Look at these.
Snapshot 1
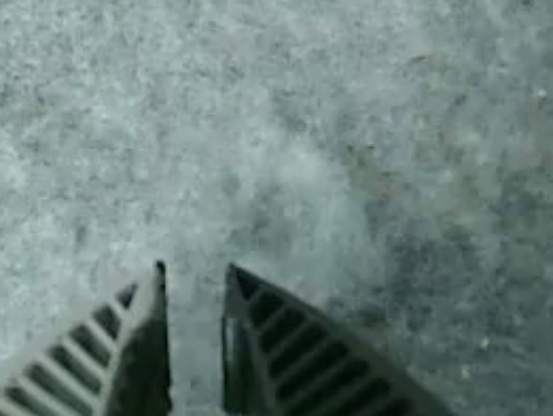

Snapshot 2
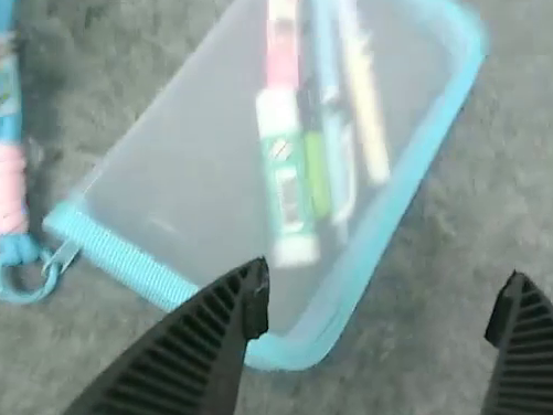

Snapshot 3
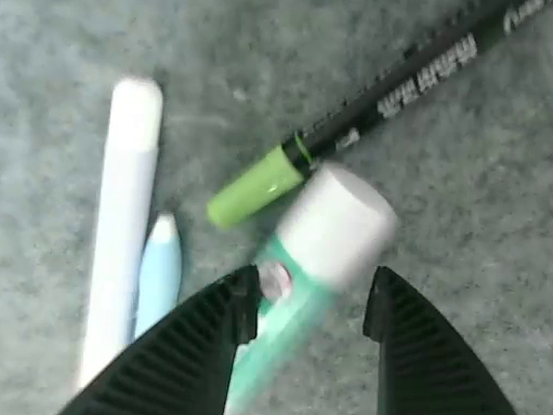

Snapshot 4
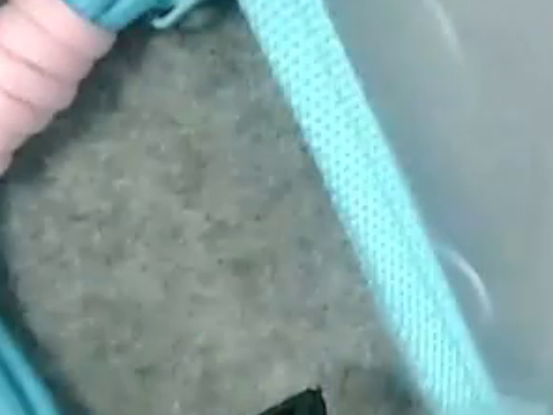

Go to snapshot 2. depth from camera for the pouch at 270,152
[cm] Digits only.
24.6

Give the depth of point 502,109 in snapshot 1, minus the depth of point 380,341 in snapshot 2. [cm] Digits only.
-10.1

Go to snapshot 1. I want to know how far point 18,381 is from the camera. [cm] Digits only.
10.3

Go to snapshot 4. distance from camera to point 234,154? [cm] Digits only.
14.2

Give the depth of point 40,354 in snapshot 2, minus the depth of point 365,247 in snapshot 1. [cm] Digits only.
6.5

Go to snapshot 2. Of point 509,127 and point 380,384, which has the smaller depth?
point 380,384

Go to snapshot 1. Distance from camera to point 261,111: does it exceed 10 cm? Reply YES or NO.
YES

